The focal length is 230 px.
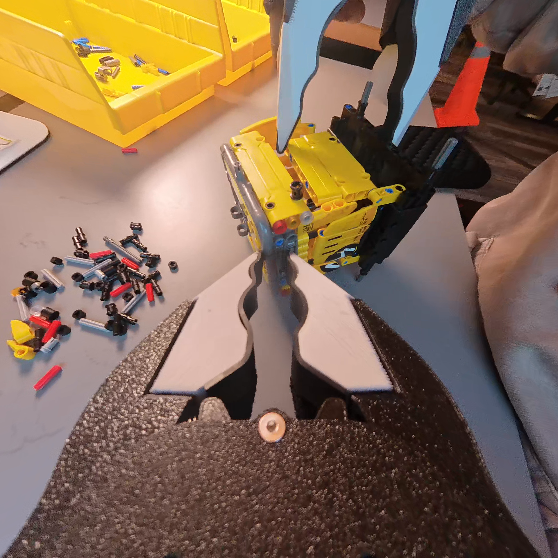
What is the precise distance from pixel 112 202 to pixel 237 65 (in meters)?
0.30

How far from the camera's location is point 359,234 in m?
0.17

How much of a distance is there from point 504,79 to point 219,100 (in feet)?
12.24

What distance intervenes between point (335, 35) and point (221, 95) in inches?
12.36

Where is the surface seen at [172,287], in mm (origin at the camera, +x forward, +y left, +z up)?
(204, 93, -7)

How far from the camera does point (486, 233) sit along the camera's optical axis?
0.29 metres

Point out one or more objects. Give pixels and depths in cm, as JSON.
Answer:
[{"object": "orange cone", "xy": [462, 90], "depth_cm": 178.2}, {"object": "grey table", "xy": [151, 187], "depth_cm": 25.9}]

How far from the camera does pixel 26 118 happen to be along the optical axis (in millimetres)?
280

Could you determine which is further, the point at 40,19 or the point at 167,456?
the point at 40,19

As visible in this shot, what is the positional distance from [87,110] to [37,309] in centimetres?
21.9

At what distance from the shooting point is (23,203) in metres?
0.23

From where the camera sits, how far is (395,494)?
4.3 cm

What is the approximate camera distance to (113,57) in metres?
0.37

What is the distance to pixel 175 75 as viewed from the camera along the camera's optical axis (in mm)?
284

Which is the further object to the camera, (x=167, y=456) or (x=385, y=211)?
(x=385, y=211)

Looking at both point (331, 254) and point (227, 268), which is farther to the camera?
point (227, 268)

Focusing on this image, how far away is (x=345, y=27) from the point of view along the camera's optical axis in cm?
47.2

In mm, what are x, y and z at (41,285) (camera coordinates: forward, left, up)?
(182, 184, -5)
